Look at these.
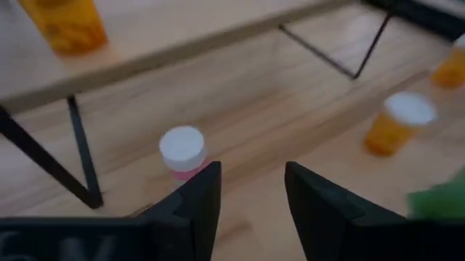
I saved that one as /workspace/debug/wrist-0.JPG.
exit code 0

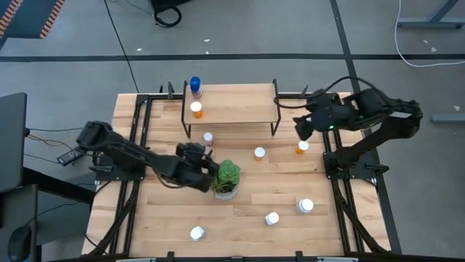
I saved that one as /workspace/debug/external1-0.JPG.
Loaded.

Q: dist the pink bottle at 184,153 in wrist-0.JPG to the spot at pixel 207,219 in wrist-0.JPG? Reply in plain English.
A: 12.9 cm or so.
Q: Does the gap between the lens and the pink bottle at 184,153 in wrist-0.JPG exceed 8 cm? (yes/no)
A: yes
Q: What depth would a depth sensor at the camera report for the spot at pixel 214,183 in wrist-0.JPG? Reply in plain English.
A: Its depth is about 8.4 cm.
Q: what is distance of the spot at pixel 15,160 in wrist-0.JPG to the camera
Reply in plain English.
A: Roughly 28.1 cm from the viewpoint.
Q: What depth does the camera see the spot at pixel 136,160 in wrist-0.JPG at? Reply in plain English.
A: It's roughly 28.4 cm from the lens.
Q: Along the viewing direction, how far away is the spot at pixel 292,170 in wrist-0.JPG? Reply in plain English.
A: The depth is 9.4 cm.
